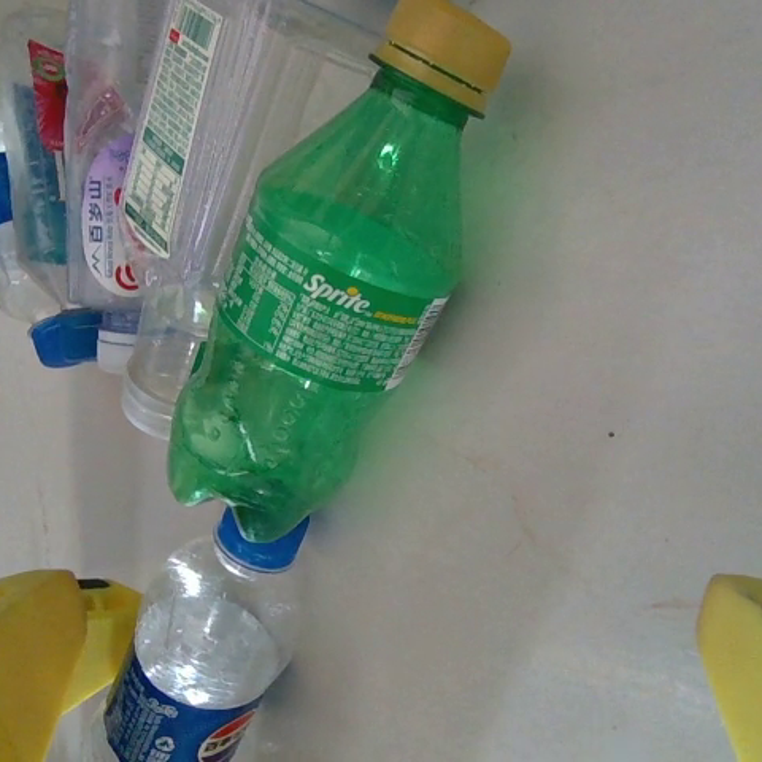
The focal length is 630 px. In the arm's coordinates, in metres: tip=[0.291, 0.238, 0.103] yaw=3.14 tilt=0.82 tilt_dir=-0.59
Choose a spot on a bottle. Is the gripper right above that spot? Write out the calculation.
Bottle: at (345, 265)
Where the gripper would land: (623, 498)
Gap right in the picture ≈ -0.046 m
Gap up in the picture ≈ 0.058 m
Picture right, in the arm's axes = (cos(yaw), sin(yaw)) = (cos(3.14), sin(3.14)) = (-1.000, 0.002)
Picture up, in the arm's axes = (-sin(yaw), cos(yaw)) = (-0.002, -1.000)
Move = gap right × picture right + gap up × picture up = -0.046 × (-1.000, 0.002) + 0.058 × (-0.002, -1.000) = (0.046, -0.058) m
New position = tip + move = (0.291, 0.238) + (0.046, -0.058) = (0.337, 0.180) m
Distance to move = √(0.046² + (-0.058)²) = 0.074 m
Lined up (within 0.02 m)? 0.074 ≥ 0.02, so no
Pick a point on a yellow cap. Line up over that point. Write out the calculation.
Yellow cap: at (437, 43)
Where the gripper would land: (623, 498)
Gap right in the picture ≈ -0.026 m
Gap up in the picture ≈ 0.107 m
Picture right, in the arm's axes = (cos(yaw), sin(yaw)) = (cos(3.14), sin(3.14)) = (-1.000, 0.002)
Picture up, in the arm's axes = (-sin(yaw), cos(yaw)) = (-0.002, -1.000)
Move = gap right × picture right + gap up × picture up = -0.026 × (-1.000, 0.002) + 0.107 × (-0.002, -1.000) = (0.026, -0.107) m
New position = tip + move = (0.291, 0.238) + (0.026, -0.107) = (0.317, 0.131) m
Distance to move = √(0.026² + (-0.107)²) = 0.110 m
Lined up before moving (within 0.02 m)? 0.110 ≥ 0.02, so no
